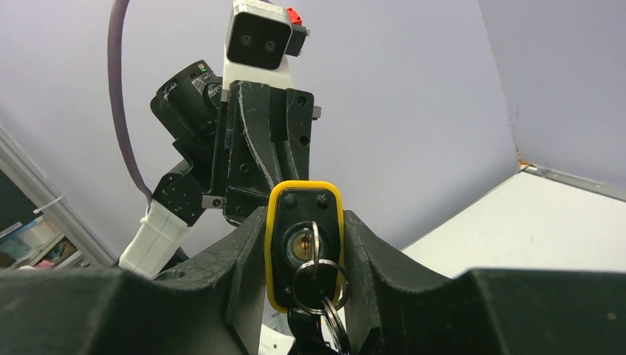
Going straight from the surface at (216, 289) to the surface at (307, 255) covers 57 mm.
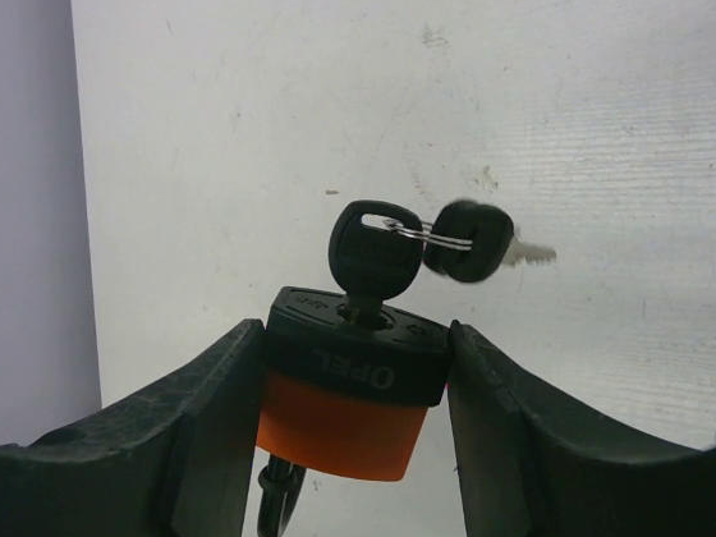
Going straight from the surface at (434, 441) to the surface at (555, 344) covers 114 mm.
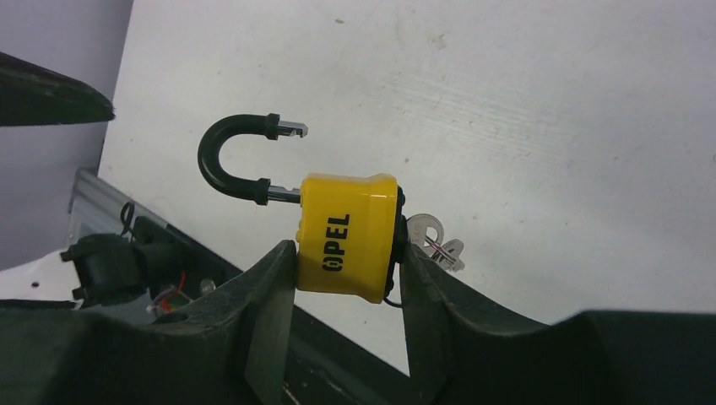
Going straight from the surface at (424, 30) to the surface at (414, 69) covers 41 mm.
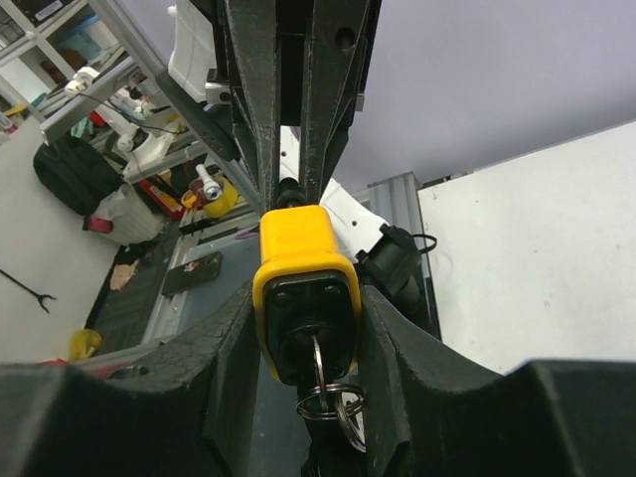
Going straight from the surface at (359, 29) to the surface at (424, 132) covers 635 mm.
